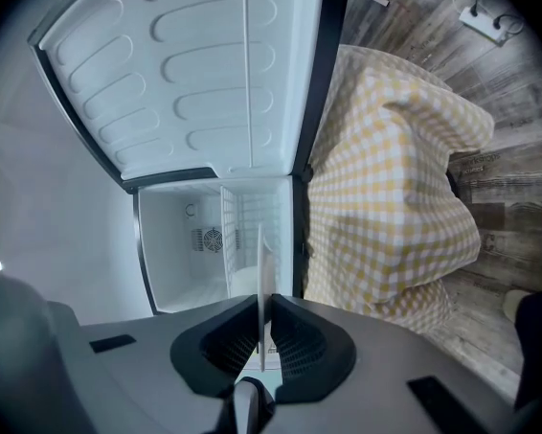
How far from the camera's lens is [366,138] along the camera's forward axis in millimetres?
138

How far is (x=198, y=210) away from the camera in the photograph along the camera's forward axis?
0.532m

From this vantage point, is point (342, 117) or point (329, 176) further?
point (329, 176)

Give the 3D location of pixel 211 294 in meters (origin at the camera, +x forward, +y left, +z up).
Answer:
(0.443, 0.208, -0.270)

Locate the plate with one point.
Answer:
(262,268)

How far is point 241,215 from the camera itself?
1.794ft

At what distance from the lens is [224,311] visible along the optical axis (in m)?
0.072

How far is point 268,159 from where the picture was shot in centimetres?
24.7

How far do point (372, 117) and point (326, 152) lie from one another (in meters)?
0.126

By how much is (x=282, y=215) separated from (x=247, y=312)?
0.368 m

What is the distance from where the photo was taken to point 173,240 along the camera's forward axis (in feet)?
1.530

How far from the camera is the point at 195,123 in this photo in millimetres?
198

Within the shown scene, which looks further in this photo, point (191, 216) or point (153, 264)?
point (191, 216)

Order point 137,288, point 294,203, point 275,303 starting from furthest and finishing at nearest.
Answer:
point 137,288 → point 294,203 → point 275,303

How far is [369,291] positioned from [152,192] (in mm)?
526

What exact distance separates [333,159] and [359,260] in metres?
0.158

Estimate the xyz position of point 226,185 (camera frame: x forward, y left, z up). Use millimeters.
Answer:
(374, 118, 85)

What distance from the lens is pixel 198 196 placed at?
20.62 inches
